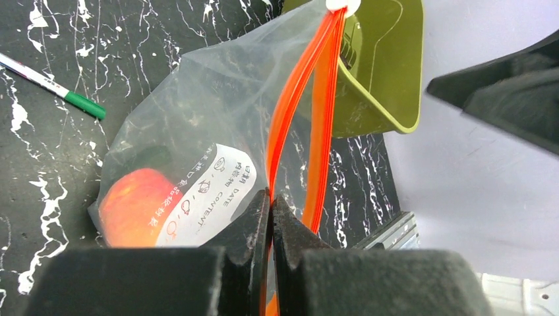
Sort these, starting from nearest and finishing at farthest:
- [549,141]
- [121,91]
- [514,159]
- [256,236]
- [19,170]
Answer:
[256,236]
[549,141]
[19,170]
[121,91]
[514,159]

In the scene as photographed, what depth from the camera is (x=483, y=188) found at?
2.114 ft

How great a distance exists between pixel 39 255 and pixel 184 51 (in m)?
0.298

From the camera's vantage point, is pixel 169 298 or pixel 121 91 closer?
pixel 169 298

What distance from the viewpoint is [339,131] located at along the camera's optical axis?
0.529 m

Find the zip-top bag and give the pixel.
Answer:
(198, 112)

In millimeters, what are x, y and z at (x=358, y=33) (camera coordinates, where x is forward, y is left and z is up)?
(685, -203, 309)

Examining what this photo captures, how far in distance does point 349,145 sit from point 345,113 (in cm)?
19.3

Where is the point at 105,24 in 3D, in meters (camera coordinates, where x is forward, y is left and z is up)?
(0.340, 0.204, 0.165)

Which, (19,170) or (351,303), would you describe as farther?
(19,170)

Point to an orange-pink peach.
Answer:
(132, 205)

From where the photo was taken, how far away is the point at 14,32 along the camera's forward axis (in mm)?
283

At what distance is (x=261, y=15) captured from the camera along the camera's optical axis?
516 millimetres

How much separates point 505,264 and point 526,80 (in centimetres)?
72.2

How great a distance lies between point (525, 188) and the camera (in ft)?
1.935

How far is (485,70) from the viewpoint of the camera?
0.195 m

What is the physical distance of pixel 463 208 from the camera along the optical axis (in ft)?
2.249

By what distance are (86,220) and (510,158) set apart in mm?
762

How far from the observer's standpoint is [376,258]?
0.033 meters
